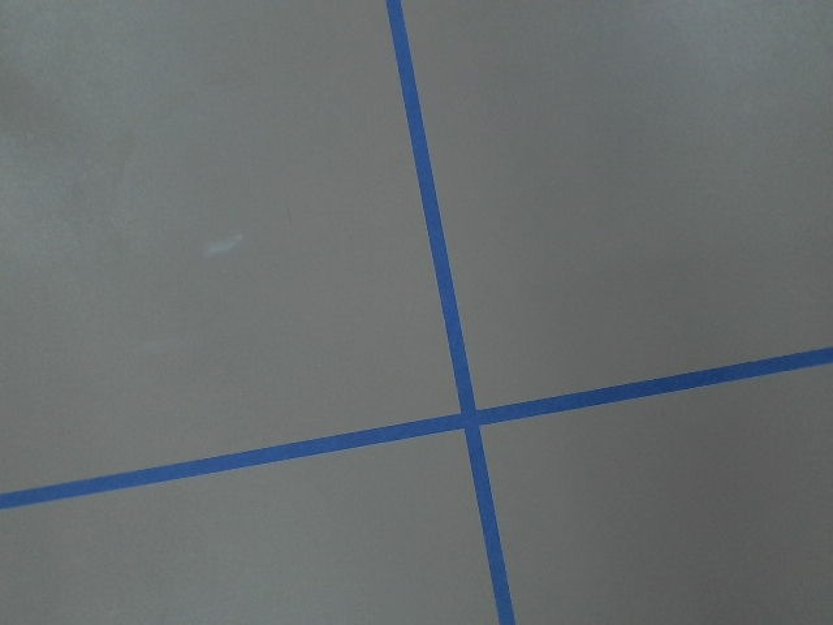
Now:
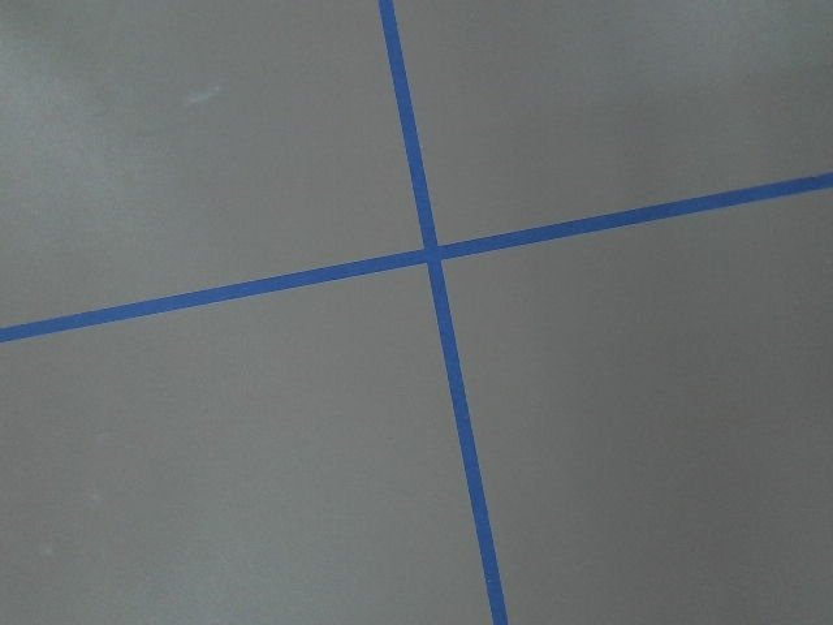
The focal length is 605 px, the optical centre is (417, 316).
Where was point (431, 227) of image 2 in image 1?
[469, 391]
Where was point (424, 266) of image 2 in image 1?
[462, 432]
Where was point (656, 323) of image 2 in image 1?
[709, 496]
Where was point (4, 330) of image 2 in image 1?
out of view
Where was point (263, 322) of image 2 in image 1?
[288, 490]
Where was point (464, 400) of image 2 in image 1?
[503, 578]
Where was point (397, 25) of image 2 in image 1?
[432, 173]
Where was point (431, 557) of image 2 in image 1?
out of view
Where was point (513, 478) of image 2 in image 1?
out of view
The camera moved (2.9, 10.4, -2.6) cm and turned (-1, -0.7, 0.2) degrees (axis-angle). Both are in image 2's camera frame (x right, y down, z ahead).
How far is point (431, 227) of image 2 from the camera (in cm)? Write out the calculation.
Match in image 1: (469, 391)
Lens distortion: small
Corrected for the turn = (469, 391) rotated by (1, 0.7, -0.2) degrees = (477, 380)
Disparity in y = 380 - 227 = 153 px
Pixels from centre = 380 - 316 = 64 px
Depth = (focal length × move down - pixels from centre × move ahead) / disparity = (605 × 10.4 - 64 × (-2.6)) / 153 = (6292 - (-166.4)) / 153 = 6458.4 / 153 = 42.2 cm
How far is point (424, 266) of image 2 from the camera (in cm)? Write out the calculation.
Match in image 1: (462, 432)
Lens distortion: small
Corrected for the turn = (462, 432) rotated by (1, 0.7, -0.2) degrees = (470, 421)
Disparity in y = 421 - 266 = 155 px
Pixels from centre = 421 - 316 = 105 px
Depth = (focal length × move down - pixels from centre × move ahead) / disparity = (605 × 10.4 - 105 × (-2.6)) / 155 = (6292 - (-273)) / 155 = 6565 / 155 = 42.4 cm
